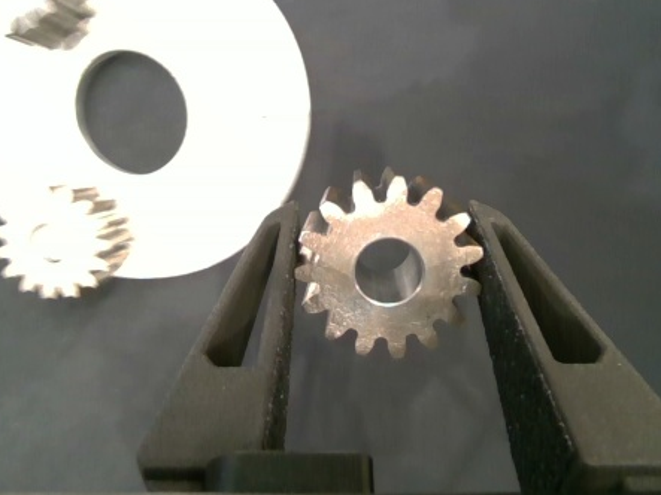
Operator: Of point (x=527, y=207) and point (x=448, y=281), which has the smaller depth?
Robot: point (x=448, y=281)
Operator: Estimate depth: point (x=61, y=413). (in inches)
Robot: about 9.0 inches
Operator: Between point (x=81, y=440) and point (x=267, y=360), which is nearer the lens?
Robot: point (x=267, y=360)
